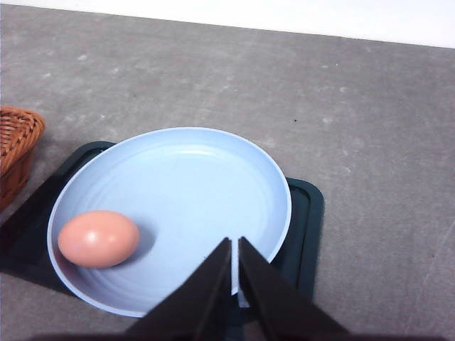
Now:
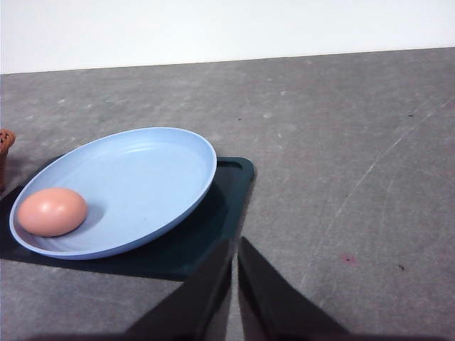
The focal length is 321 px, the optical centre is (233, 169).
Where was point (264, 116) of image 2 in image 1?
[324, 120]
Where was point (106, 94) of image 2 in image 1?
[134, 56]
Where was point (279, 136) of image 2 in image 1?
[345, 153]
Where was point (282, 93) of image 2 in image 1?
[341, 89]
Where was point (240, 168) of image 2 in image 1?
[308, 198]
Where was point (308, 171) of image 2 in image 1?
[384, 212]
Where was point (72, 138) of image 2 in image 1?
[101, 116]
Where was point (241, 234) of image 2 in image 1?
[317, 294]
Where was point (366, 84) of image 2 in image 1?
[437, 94]
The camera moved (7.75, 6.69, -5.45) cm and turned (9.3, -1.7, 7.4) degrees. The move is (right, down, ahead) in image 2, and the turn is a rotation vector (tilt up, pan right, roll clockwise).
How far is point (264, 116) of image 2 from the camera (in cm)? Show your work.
Match in image 1: (324, 120)
Lens distortion: small
With the camera's turn undone = (324, 120) rotated by (-9.3, 1.7, -7.4) degrees = (329, 160)
Shift in x = 329 − 264 = 65 px
Pixels from centre = 329 − 233 = 96 px
Depth = (focal length × move right − pixels from centre × move ahead) ÷ shift = (321 × 7.75 − 96 × (-5.45)) ÷ 65 = (2487.75 − (-523.2)) ÷ 65 = 3010.95 ÷ 65 = 46.3 cm
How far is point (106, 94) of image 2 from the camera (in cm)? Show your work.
Match in image 1: (134, 56)
Lens distortion: small
With the camera's turn undone = (134, 56) rotated by (-9.3, 1.7, -7.4) degrees = (138, 125)
Shift in x = 138 − 106 = 32 px
Pixels from centre = 138 − 233 = -95 px
Depth = (focal length × move right − pixels from centre × move ahead) ÷ shift = (321 × 7.75 − (-95) × (-5.45)) ÷ 32 = (2487.75 − 517.75) ÷ 32 = 1970 ÷ 32 = 61.6 cm
